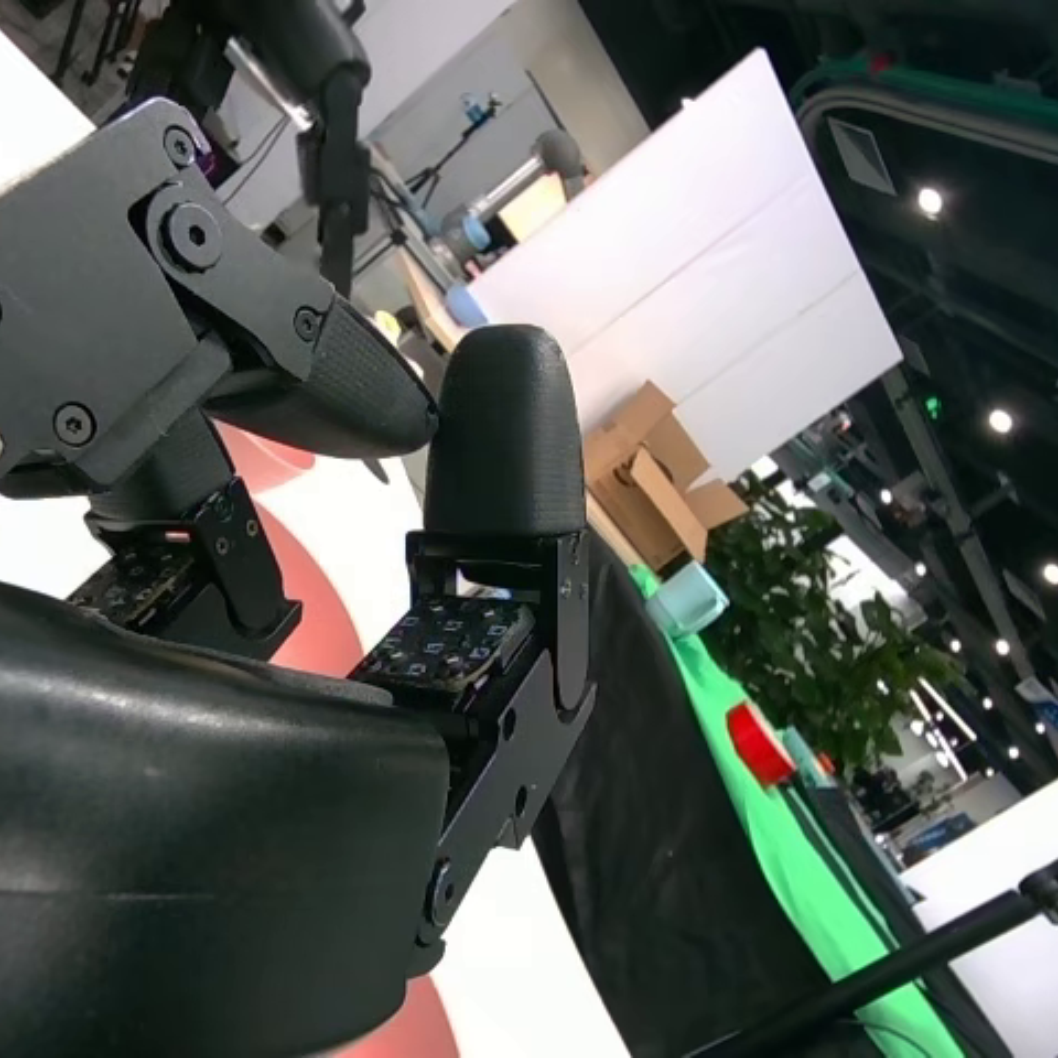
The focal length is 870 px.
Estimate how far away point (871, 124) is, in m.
3.96
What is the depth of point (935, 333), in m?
4.50
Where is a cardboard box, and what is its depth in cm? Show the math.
Position in the image: (644, 463)
Endpoints: (609, 421), (705, 541)
Size in pixels = √((705 − 609)² + (541 − 421)²) = 154 px
Real size ≈ 43.2 cm
Depth = focal length × real size ÷ size in pixels = 870 × 43.2 ÷ 154 = 244.1 cm
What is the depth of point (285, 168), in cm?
301.5
